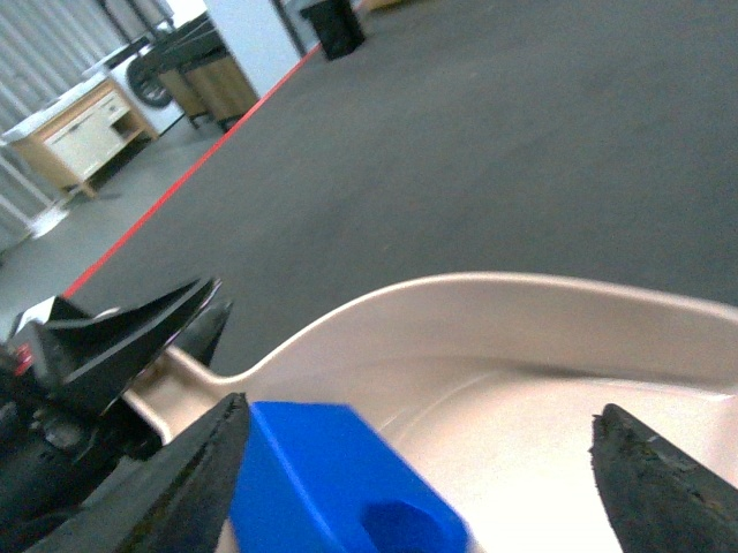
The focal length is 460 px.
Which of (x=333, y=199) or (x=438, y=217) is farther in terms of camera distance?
(x=333, y=199)

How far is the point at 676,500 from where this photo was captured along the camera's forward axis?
7.1 cm

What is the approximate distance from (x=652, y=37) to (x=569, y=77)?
4.49 inches

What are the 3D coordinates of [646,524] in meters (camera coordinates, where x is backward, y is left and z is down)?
(-0.079, -0.046, 0.041)

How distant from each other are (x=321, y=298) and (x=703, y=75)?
20.03 inches

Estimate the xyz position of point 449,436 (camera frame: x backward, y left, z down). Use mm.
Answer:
(-196, -30, 64)

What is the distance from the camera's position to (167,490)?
0.070 meters

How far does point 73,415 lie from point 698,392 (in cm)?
24.7

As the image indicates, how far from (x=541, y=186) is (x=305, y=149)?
53.0 cm

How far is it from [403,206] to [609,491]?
21.30 inches

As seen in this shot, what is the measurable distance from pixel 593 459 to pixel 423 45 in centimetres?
107.2

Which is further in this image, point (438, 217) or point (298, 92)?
point (298, 92)

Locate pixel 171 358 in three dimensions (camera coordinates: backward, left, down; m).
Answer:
(-0.212, 0.095, 0.034)

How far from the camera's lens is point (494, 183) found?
561mm

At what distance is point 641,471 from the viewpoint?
0.080 metres

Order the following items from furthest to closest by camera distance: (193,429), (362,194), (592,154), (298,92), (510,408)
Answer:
(298,92) → (362,194) → (592,154) → (510,408) → (193,429)

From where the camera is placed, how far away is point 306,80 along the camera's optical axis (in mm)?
1205

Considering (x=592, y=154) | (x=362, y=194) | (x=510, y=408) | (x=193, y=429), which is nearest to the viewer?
(x=193, y=429)

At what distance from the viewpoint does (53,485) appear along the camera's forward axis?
0.636ft

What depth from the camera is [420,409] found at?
0.207 meters

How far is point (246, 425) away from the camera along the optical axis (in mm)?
100

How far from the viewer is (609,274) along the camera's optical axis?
40.2cm

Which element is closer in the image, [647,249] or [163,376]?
[163,376]
